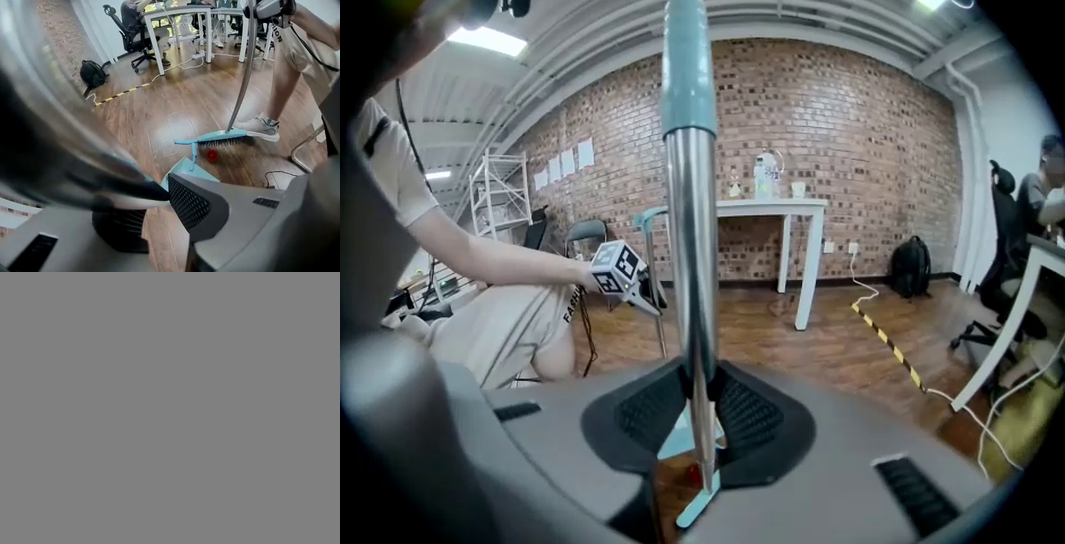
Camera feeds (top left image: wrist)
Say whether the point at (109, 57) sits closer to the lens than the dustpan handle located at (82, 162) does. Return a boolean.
false
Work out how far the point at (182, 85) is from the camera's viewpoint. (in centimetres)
approximately 99.8 centimetres
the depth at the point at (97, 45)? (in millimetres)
approximately 1533 millimetres
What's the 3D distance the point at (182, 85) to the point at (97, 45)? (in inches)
approximately 108.8 inches
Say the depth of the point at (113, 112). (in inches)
approximately 36.8 inches
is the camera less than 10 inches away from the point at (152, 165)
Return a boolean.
false
